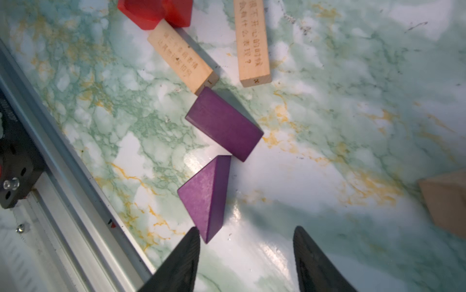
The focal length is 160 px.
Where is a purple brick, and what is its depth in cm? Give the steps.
Position in the image: (212, 116)
Endpoints: (195, 101), (254, 146)
Apparent size = √((254 - 195)² + (146 - 101)²) = 74 px
Actual size ≈ 5.8 cm
Depth = focal length × actual size / apparent size = 160 × 5.8 / 74 = 12.5 cm
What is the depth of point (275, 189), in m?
0.131
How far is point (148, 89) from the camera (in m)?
0.167
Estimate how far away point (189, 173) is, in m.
0.148
